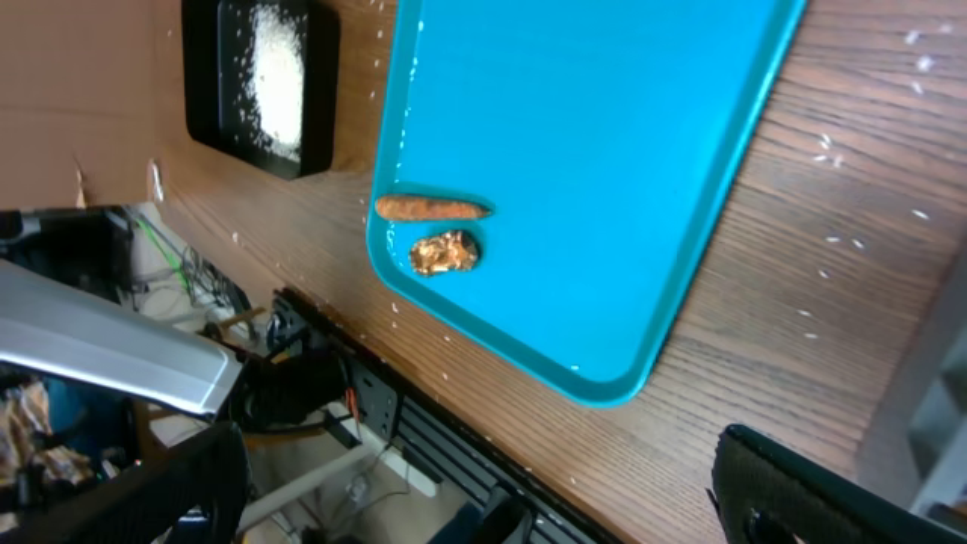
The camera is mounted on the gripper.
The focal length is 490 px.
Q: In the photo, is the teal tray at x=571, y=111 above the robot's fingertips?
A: Yes.
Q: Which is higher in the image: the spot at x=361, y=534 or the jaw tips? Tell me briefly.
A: In the image, the jaw tips appear higher than the spot at x=361, y=534.
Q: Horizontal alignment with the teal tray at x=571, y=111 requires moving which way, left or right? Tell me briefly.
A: Hmm, right.
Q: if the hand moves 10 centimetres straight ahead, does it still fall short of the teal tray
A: yes
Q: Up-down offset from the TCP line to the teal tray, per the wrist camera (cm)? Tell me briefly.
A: Go 2.9 centimetres up.
